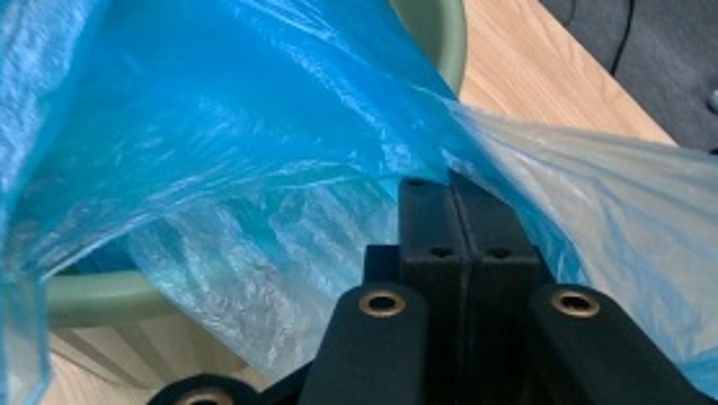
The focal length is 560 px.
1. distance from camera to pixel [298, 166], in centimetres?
12.9 centimetres
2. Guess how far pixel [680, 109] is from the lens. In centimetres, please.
137.7 centimetres
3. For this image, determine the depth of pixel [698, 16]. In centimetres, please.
159.7 centimetres
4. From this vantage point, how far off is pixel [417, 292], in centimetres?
7.4 centimetres
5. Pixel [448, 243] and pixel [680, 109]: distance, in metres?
1.544 metres
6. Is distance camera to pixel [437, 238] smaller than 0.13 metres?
Yes
